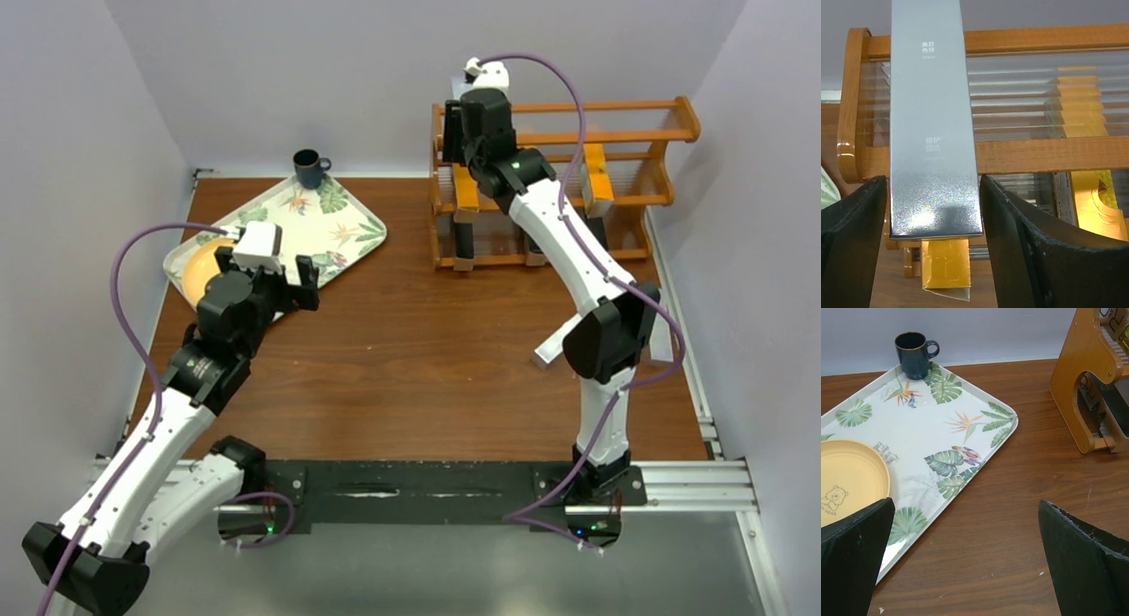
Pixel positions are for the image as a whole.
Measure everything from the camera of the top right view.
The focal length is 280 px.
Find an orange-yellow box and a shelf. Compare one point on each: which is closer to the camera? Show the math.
Orange-yellow box: pixel (945, 268), depth ≈ 22.5 cm
Shelf: pixel (1042, 39), depth ≈ 18.9 cm
Depths: 18.9 < 22.5
Closer: shelf
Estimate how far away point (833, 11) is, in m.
0.356
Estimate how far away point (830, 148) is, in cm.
48.4
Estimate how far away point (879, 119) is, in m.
0.191
